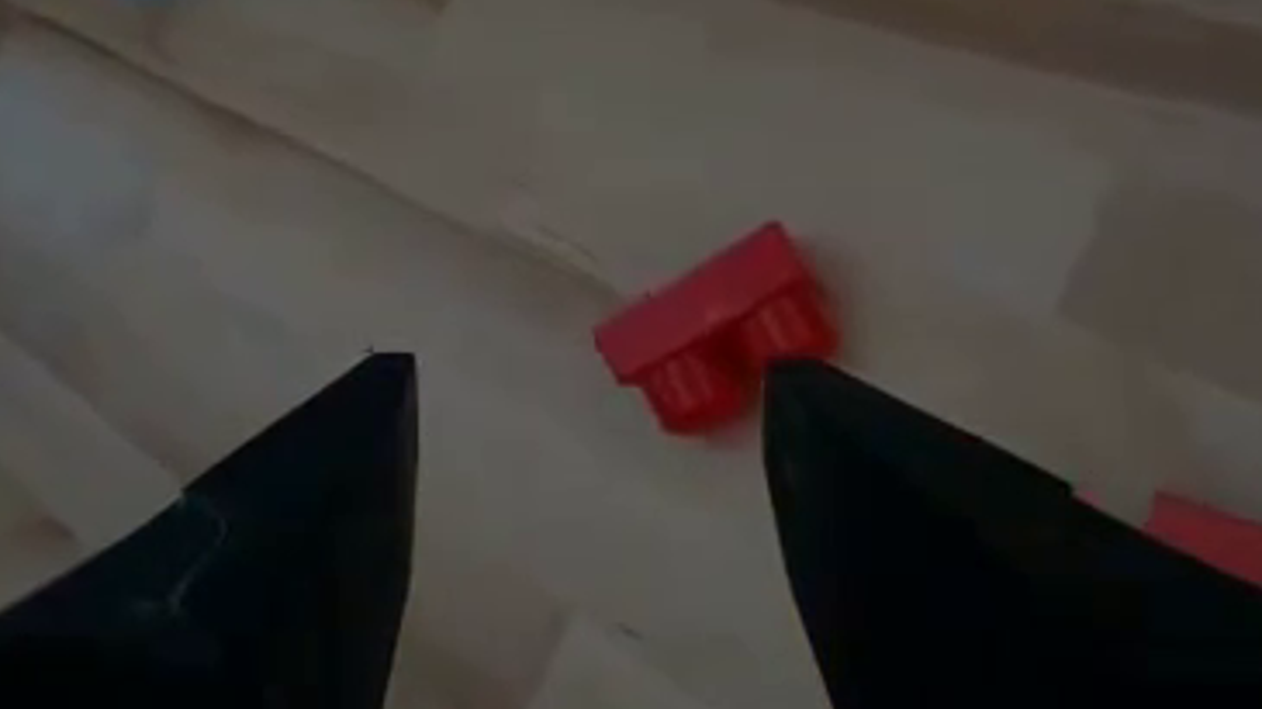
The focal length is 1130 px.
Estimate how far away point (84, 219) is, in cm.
51.4
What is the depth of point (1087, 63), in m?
0.32
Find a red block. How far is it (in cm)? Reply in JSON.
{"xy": [724, 330], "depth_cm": 31.8}
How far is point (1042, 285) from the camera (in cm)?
30.5
